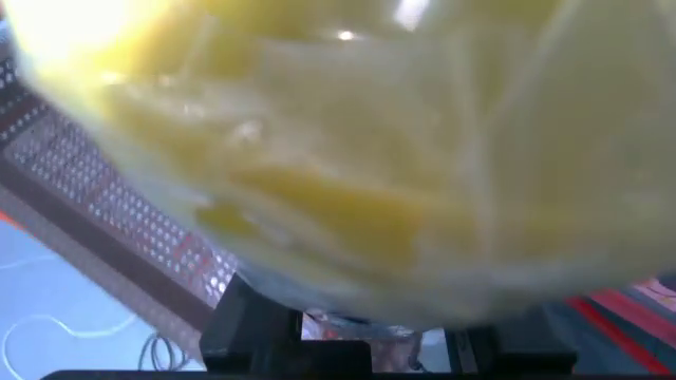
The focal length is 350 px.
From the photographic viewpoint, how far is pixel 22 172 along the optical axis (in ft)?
1.323

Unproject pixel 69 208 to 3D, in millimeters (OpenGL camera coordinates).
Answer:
(-305, -16, -389)

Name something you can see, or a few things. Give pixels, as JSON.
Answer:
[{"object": "yellow lid", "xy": [350, 148]}]

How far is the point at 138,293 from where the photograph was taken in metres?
0.313

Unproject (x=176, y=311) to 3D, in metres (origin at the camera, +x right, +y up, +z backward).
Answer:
(-0.147, -0.107, -0.314)

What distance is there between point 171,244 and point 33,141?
23.1cm

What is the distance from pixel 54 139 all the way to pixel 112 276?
0.764ft

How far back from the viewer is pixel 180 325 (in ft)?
0.990

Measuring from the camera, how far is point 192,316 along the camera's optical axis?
32.1cm

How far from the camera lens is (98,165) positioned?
421 millimetres

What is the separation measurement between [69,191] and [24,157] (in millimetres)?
76

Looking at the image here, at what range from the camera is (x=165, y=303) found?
1.047ft

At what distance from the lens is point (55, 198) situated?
1.285ft

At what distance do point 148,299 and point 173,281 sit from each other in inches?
1.90

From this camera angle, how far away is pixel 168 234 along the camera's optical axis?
1.277 ft
